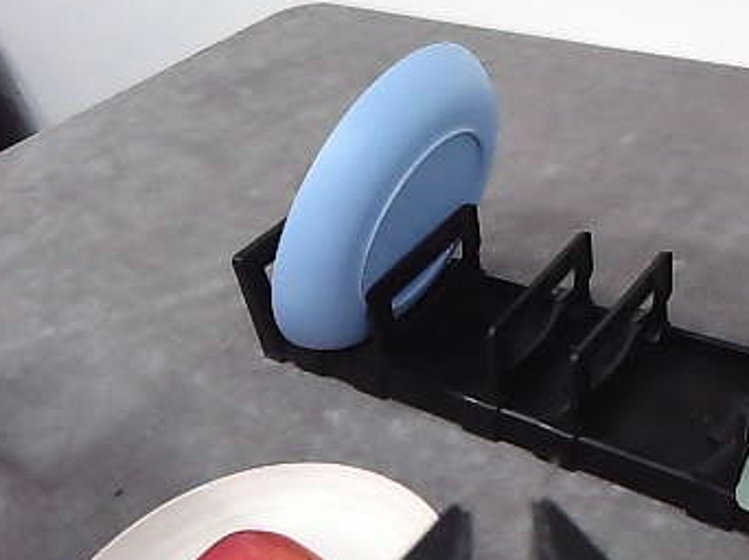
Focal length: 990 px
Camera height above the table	39.6cm
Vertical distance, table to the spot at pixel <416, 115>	16.9cm
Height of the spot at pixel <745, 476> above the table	2.5cm
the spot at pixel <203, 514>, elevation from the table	2.4cm
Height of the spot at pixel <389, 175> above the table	14.8cm
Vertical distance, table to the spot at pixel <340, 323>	6.5cm
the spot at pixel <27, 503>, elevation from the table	0.0cm
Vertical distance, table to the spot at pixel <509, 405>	1.9cm
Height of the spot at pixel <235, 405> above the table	0.0cm
